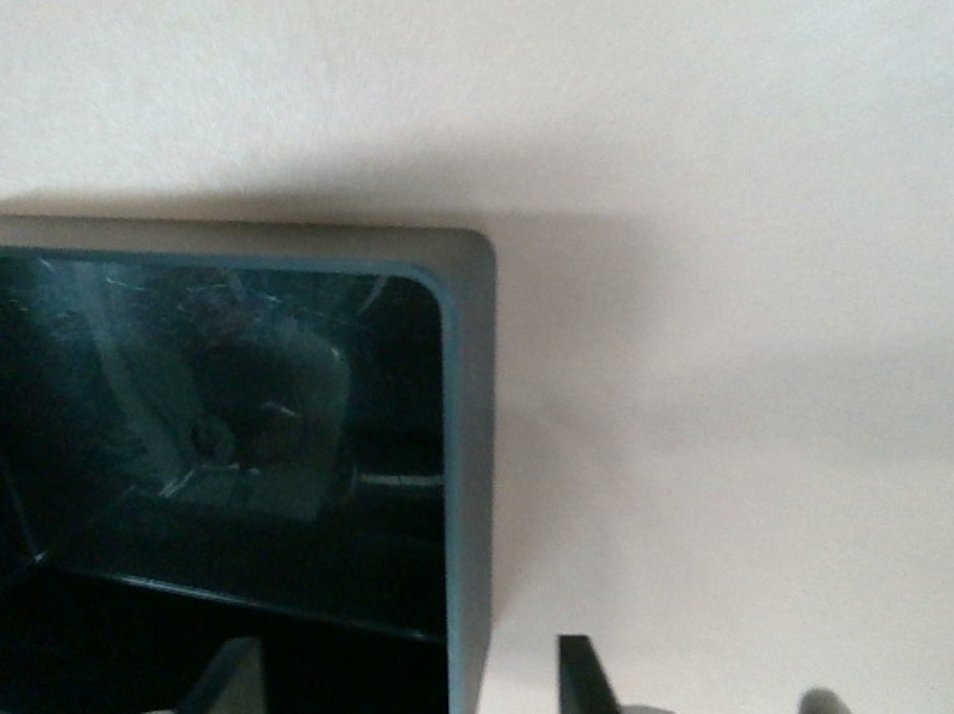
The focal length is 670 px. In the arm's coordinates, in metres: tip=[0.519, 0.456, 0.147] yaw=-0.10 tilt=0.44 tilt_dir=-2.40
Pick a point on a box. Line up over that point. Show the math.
Box: at (182, 438)
Spot straight below the gripper: (448, 577)
Offset right in the image ≈ -0.170 m
Offset up in the image ≈ -0.026 m (measured in the arm's xy plane; from this camera angle, the point appears above the landing spot)
Image right, in the arm's axes = (cos(yaw), sin(yaw)) = (cos(-0.10), sin(-0.10)) = (0.995, -0.100)
Image up, in the arm's axes = (-sin(yaw), cos(yaw)) = (0.100, 0.995)
Move = offset right × image right + offset up × image up = -0.170 × (0.995, -0.100) + (-0.026) × (0.100, 0.995) = (-0.172, -0.009) m
Goal = tip + move = (0.519, 0.456) + (-0.172, -0.009) = (0.347, 0.447) m
Length of the move = √((-0.172)² + (-0.009)²) = 0.172 m
Lined up before moving (within 0.02 m)? 0.172 ≥ 0.02, so no
